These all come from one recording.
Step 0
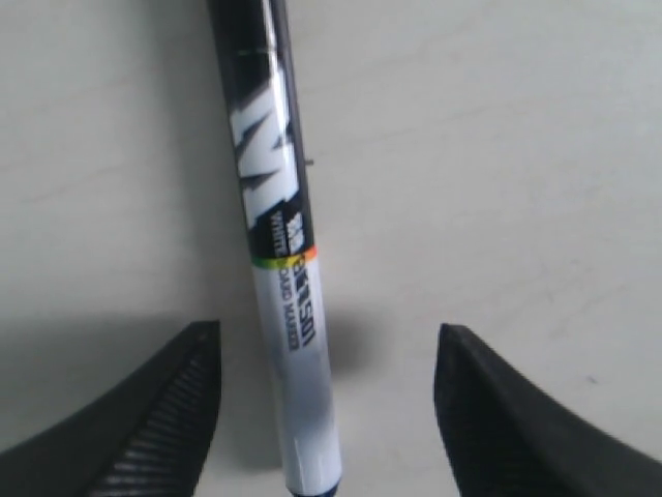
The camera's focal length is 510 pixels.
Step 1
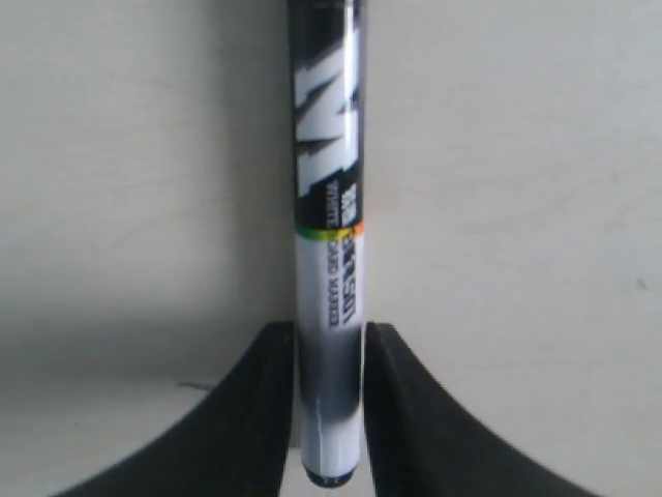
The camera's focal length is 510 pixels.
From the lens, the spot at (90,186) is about 109 mm away.
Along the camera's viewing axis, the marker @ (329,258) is 98 mm out.
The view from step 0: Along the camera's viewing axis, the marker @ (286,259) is 108 mm out.
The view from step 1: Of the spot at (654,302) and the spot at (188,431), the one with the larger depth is the spot at (654,302).
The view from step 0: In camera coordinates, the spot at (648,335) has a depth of 138 mm.
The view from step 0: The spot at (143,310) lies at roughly 125 mm from the camera.
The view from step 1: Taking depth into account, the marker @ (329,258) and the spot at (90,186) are 54 mm apart.
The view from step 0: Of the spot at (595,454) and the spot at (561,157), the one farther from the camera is the spot at (561,157).
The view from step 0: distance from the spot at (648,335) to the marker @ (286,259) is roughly 102 mm
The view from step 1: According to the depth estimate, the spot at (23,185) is 108 mm from the camera.
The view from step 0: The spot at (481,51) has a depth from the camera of 111 mm.
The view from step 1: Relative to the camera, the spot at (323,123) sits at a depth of 90 mm.
